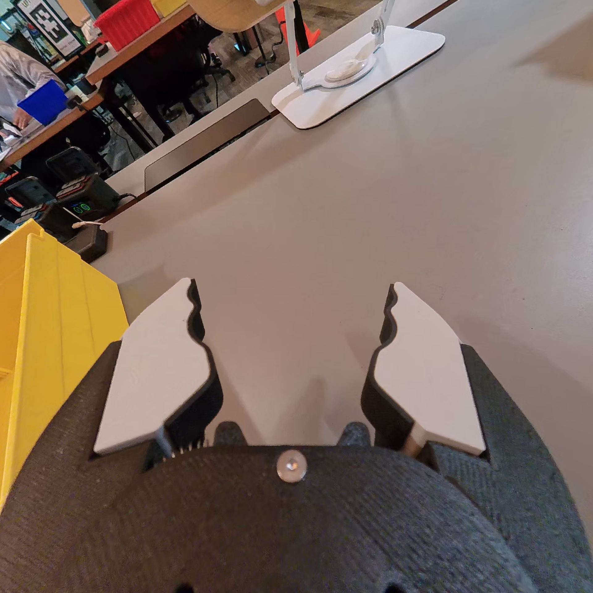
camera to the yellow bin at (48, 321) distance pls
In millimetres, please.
I'd estimate 176 millimetres.
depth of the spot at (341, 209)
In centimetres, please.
Around 25.3 centimetres.
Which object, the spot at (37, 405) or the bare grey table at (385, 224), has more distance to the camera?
The bare grey table at (385, 224) is deeper.
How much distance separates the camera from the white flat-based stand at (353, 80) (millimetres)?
355 millimetres from the camera.
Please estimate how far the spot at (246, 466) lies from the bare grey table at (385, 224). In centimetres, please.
Just about 22.0 centimetres.
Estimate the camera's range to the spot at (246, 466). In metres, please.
Looks like 0.050 metres.
